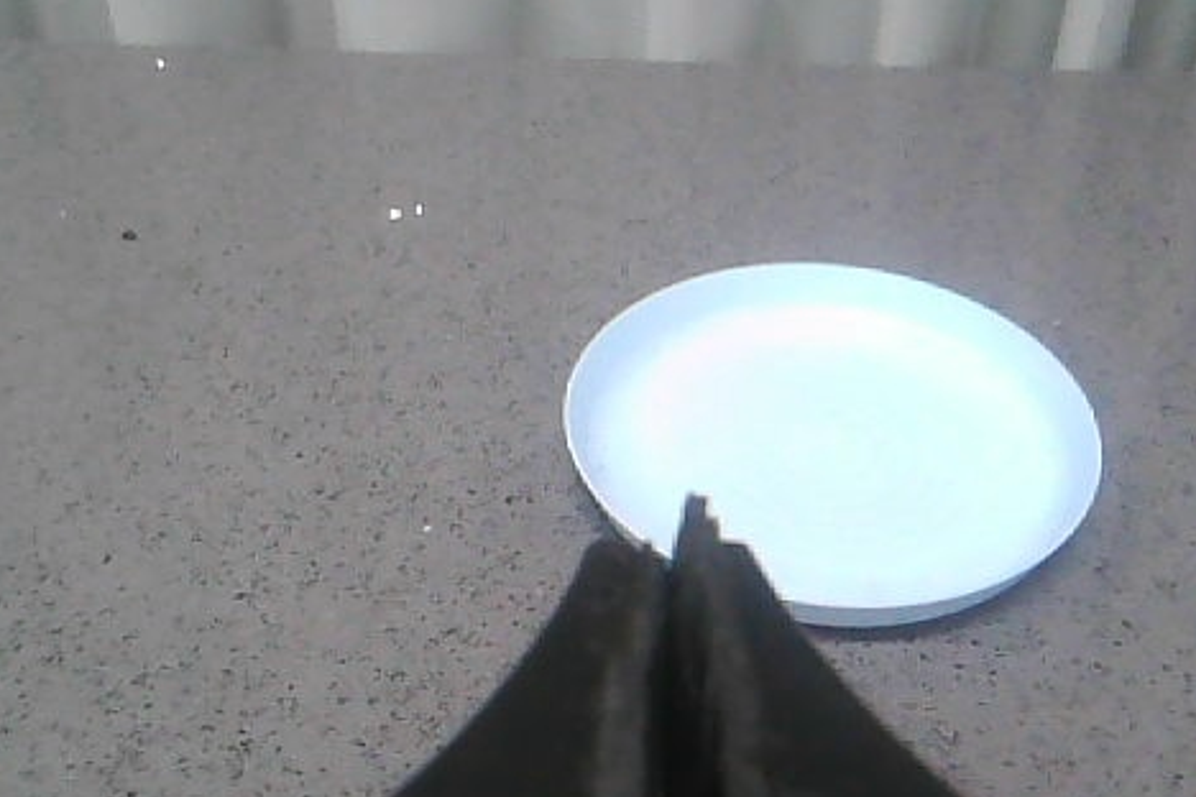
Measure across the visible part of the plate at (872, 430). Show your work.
True span ≈ 18.0 cm
Edges: (606, 324), (1059, 543)
Apparent span = √((1059 - 606)² + (543 - 324)²) = 503 px
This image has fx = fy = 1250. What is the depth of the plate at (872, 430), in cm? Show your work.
Depth = focal length × true span / apparent span = 1250 × 18.0 / 503 = 44.7 cm
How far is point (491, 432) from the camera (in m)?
0.45
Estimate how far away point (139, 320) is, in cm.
50.3
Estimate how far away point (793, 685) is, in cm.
9.2
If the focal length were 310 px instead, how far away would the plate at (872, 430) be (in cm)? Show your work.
Depth = focal length × true span / apparent span = 310 × 18.0 / 503 = 11.1 cm
